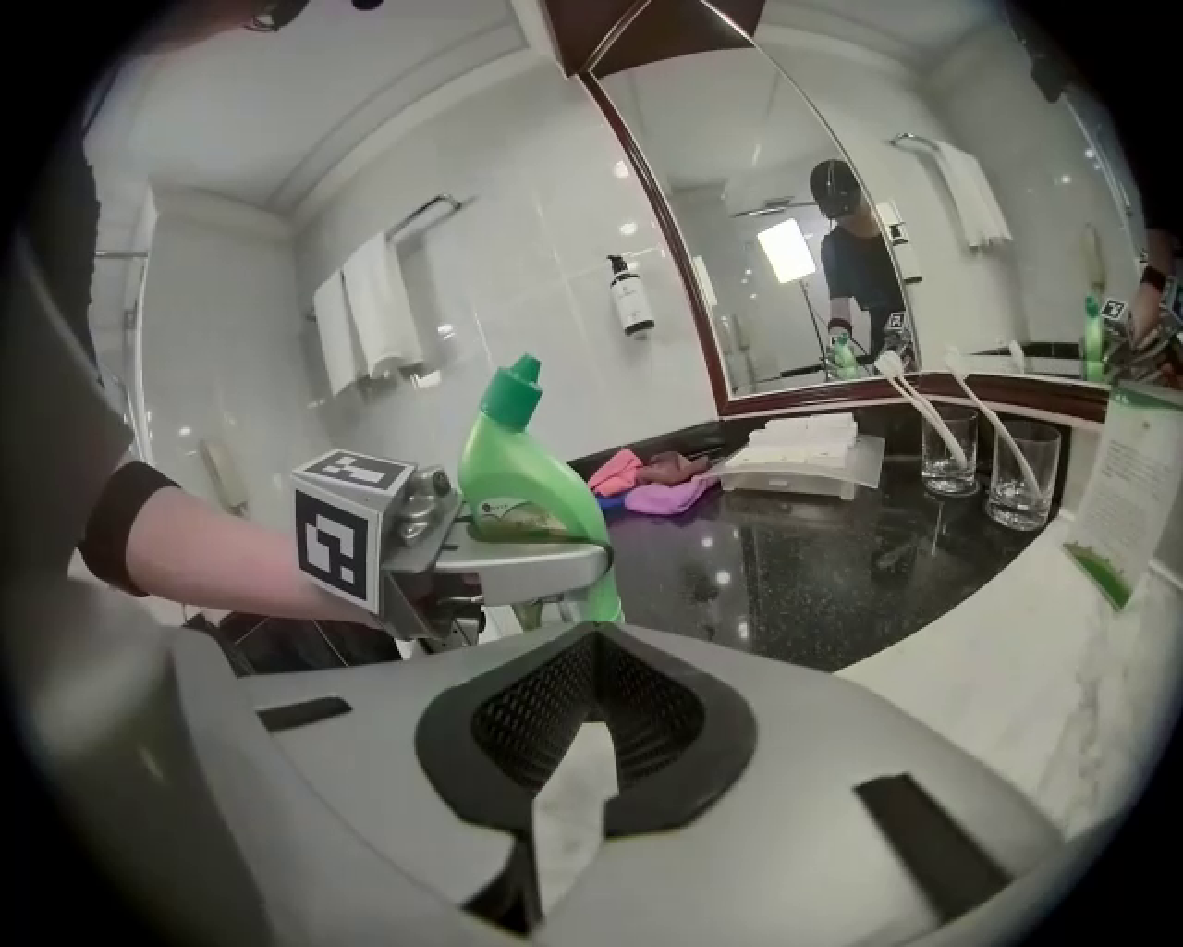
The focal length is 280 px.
**Question:** Which of the round green cap at (511, 396) or the bottle at (631, 300) is the shorter distance from the camera?
**Answer:** The round green cap, I think.

**Question:** need width of the round green cap at (511, 396)
Measure in inches.
**Answer:** I'd put it at 1.2 inches.

**Question:** Tell me how far it is between the round green cap at (511, 396) and the bottle at (631, 300). Measure in inches.
**Answer:** Somewhere around 18.0 inches.

